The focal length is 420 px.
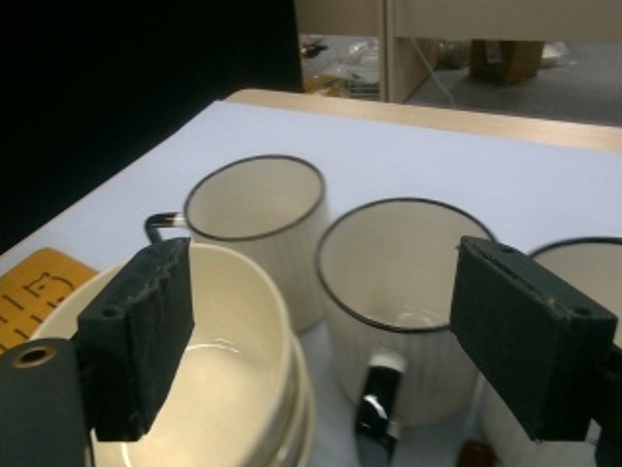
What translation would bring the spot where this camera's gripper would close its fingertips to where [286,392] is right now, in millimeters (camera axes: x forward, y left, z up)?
(32, 10, -48)

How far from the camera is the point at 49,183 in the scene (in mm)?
972

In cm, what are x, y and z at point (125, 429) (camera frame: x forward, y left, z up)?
(6.7, 3.0, -3.2)

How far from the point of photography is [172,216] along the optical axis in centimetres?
27.5

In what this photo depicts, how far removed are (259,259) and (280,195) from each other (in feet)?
0.255

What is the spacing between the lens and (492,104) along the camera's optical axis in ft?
6.039

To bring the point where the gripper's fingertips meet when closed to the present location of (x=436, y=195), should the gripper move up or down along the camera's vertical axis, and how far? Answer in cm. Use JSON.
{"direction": "up", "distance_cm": 4.0}

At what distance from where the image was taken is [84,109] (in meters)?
0.972

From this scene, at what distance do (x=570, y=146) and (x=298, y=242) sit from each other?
1.036 ft

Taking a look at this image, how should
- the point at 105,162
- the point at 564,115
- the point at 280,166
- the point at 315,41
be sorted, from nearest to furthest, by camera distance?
the point at 280,166, the point at 105,162, the point at 564,115, the point at 315,41

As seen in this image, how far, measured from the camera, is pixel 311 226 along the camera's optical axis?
24.2 centimetres

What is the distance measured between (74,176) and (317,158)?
822 millimetres

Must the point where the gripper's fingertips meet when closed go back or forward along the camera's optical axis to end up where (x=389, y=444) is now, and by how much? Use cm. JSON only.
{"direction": "forward", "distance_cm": 5.2}

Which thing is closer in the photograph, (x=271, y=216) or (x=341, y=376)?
(x=341, y=376)

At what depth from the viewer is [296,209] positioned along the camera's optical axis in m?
0.302

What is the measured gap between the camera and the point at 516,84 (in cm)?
193.9

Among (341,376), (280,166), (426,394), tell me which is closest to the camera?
(426,394)

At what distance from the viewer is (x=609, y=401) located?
0.215ft

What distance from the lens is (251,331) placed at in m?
0.211

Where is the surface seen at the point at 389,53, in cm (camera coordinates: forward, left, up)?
(171.9, -31.4, 72.4)

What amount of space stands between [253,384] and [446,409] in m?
0.099

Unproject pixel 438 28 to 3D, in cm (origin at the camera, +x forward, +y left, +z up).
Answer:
(160.0, -47.1, 76.4)

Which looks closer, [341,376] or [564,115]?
[341,376]

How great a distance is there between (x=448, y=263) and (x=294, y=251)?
8.6cm

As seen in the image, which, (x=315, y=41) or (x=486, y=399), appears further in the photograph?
(x=315, y=41)

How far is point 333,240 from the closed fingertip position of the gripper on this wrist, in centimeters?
11.4

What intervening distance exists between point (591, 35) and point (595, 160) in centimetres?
133.1
